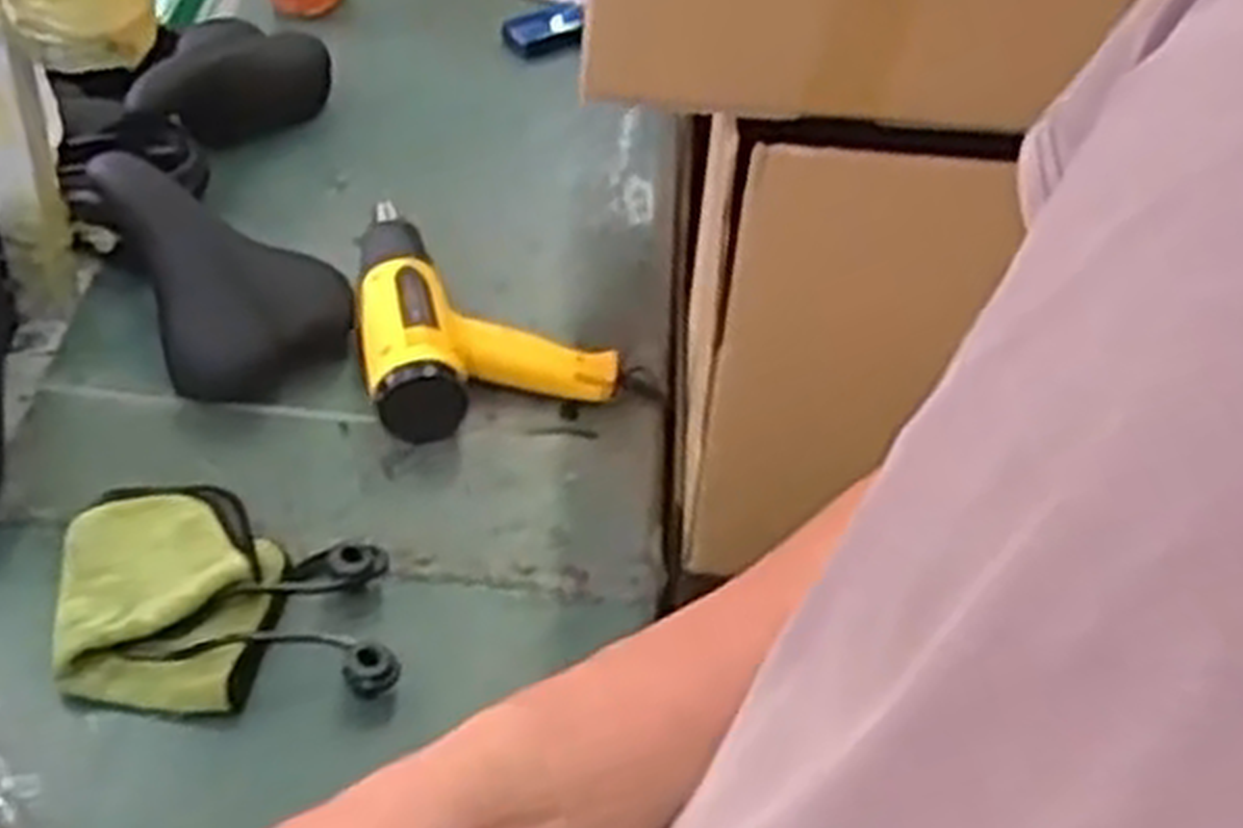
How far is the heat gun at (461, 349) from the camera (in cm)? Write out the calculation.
Edges: (363, 233), (616, 396)
Physical size ≈ 24.6 cm
Size in pixels = √((616 − 363)² + (396 − 233)²) = 301 px
Focal length ≈ 1490 px
Depth = focal length × physical size ÷ size in pixels = 1490 × 24.6 ÷ 301 = 121.8 cm
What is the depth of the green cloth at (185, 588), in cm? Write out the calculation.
Edges: (54, 602), (284, 601)
Physical size ≈ 15.7 cm
Size in pixels = √((284 − 54)² + (602 − 601)²) = 230 px
Depth = focal length × physical size ÷ size in pixels = 1490 × 15.7 ÷ 230 = 101.7 cm
